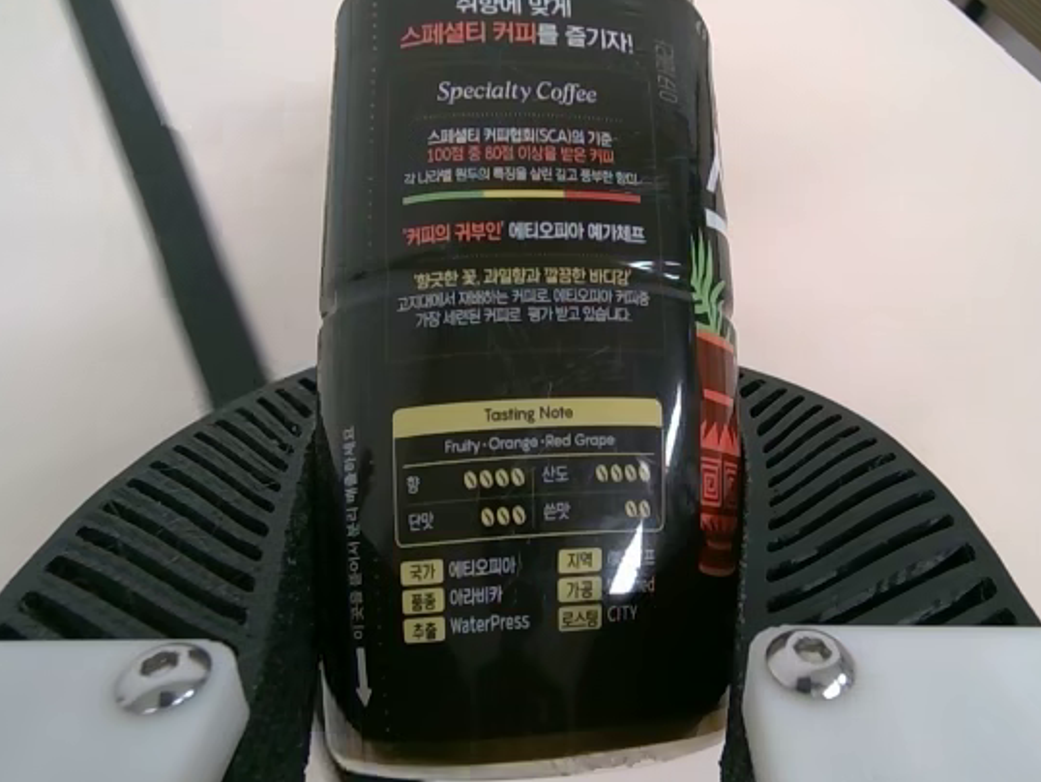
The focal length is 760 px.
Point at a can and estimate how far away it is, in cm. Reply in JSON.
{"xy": [527, 444], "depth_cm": 8.7}
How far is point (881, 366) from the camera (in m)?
0.229
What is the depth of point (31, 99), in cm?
26.7
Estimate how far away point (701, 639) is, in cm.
9.1
